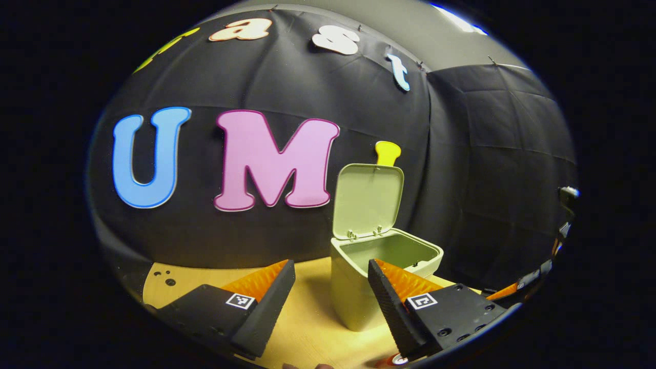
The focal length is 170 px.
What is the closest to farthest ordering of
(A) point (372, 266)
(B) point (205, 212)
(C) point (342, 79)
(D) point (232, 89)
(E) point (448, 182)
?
1. (A) point (372, 266)
2. (D) point (232, 89)
3. (B) point (205, 212)
4. (C) point (342, 79)
5. (E) point (448, 182)

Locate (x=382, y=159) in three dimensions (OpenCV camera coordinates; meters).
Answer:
(0.202, -0.132, 0.603)

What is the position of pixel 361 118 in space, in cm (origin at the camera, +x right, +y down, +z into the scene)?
(10.9, -28.3, 51.7)

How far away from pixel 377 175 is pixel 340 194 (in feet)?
0.354

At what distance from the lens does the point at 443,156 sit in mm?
770

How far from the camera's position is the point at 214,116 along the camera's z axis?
294mm

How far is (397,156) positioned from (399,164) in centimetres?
4.3

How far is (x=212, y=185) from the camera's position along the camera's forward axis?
340 millimetres

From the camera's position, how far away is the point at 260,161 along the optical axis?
1.269 ft

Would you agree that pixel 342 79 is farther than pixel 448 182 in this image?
No

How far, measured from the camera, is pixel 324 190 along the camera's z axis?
0.498 metres

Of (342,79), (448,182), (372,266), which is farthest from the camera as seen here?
(448,182)

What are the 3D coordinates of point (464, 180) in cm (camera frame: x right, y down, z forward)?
(71.6, -5.7, 65.8)

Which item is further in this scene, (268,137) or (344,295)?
(268,137)

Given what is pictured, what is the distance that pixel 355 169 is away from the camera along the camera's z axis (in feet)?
1.148

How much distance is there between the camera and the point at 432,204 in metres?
0.813

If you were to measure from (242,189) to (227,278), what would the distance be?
357 millimetres

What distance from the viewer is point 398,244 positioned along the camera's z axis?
1.301 feet

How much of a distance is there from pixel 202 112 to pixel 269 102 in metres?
0.181

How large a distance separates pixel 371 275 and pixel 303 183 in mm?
366

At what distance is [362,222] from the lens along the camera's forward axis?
38.4 cm

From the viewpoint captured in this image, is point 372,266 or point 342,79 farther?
point 342,79

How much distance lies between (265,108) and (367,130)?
355 millimetres
